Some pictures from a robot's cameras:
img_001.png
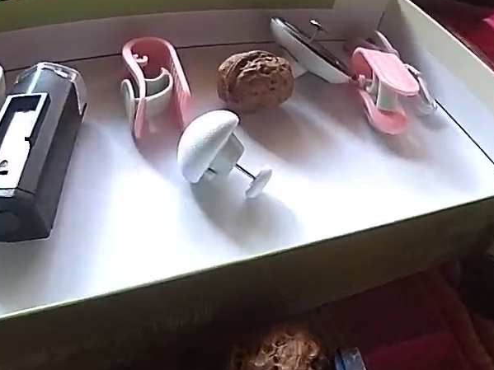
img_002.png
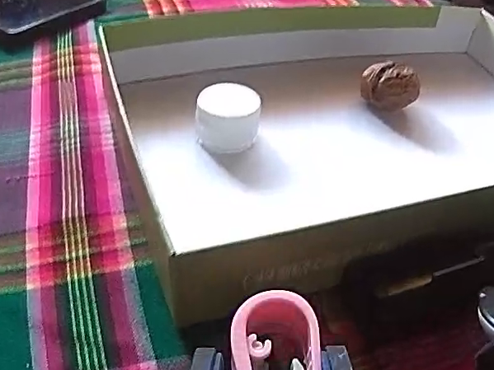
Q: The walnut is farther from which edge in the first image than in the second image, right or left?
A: Right.
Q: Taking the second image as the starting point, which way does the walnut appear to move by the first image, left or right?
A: Left.
